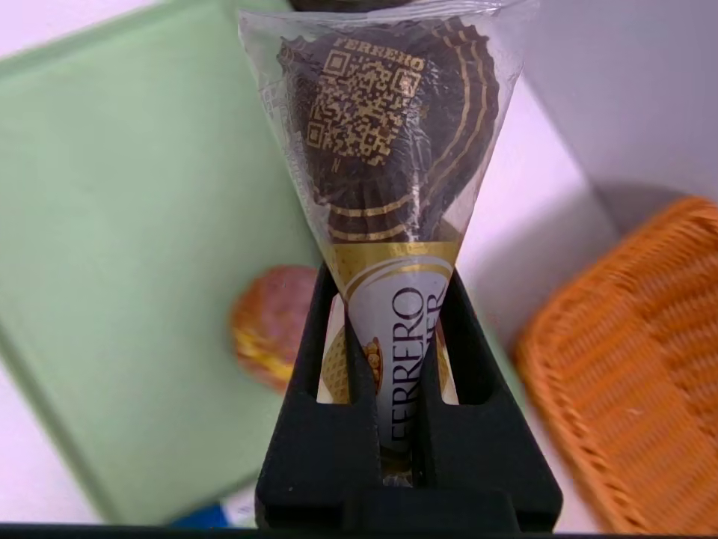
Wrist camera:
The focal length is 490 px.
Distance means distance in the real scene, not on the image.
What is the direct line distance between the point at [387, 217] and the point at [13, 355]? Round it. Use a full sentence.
The real-world distance between the point at [387, 217] and the point at [13, 355] is approximately 0.28 m.
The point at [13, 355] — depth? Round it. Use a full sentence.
In camera coordinates, the point at [13, 355] has a depth of 0.26 m.
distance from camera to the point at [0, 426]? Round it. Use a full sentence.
Measured from the camera, the point at [0, 426] is 0.26 m away.
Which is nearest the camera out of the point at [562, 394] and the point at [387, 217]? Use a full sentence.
Measured from the camera, the closer of the point at [562, 394] and the point at [387, 217] is the point at [387, 217].
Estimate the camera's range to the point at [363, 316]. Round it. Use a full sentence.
The photo places the point at [363, 316] at a depth of 0.08 m.
